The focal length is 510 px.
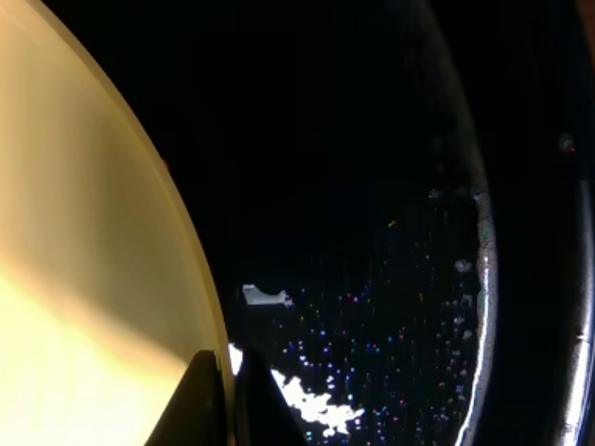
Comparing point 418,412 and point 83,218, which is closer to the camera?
point 83,218

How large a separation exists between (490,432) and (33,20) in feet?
0.470

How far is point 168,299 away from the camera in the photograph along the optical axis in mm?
104

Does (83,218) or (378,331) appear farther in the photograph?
(378,331)

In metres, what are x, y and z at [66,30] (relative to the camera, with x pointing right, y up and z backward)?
(-0.047, 0.040, -0.096)

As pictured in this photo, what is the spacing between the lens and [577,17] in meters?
0.112

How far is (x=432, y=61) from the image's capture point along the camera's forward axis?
0.112m

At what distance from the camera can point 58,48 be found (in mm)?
92

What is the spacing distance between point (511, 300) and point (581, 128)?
0.136 feet

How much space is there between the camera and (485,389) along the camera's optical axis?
0.134m

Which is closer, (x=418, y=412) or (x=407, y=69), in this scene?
(x=407, y=69)

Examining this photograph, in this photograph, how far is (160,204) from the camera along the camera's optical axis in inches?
3.92

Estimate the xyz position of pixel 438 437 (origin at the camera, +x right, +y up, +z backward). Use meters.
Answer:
(0.035, -0.055, -0.136)

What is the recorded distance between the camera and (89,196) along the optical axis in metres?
0.099

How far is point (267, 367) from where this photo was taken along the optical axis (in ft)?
0.414

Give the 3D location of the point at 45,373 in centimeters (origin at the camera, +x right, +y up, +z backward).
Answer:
(-5.8, -3.5, -11.0)

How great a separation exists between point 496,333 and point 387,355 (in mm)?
26

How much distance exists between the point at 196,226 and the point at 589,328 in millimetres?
95

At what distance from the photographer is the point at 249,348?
125mm

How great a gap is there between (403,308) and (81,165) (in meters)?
0.081

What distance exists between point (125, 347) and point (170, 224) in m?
0.030
